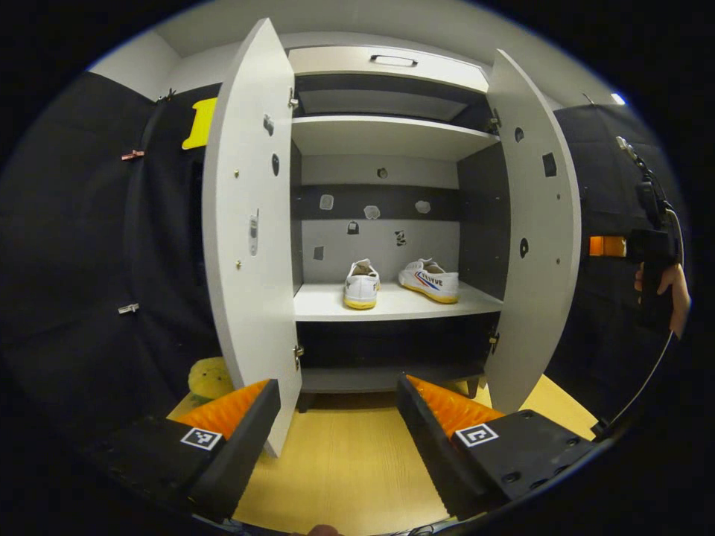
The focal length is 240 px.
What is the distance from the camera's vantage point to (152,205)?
633mm

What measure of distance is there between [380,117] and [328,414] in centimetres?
80.6

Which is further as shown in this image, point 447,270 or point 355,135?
point 447,270

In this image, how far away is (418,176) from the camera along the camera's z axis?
672 mm

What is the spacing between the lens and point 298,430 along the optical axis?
416mm

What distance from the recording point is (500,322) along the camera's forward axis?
1.532 ft

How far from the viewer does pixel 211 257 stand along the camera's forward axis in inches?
6.76

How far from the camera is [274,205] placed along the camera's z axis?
0.326 metres

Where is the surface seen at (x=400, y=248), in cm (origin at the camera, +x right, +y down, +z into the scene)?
(13.0, -6.7, 70.9)

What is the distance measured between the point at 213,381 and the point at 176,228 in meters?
0.617

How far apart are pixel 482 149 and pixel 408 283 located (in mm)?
471

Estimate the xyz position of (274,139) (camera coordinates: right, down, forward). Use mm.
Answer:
(-120, -223, 296)

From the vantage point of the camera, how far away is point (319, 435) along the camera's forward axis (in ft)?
1.342

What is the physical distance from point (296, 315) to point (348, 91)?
671mm

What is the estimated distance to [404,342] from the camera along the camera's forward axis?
0.657 metres

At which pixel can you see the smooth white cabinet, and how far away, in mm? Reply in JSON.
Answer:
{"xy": [391, 301], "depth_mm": 535}

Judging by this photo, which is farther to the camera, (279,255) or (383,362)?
(383,362)

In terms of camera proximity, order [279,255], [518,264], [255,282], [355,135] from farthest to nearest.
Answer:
[355,135]
[518,264]
[279,255]
[255,282]
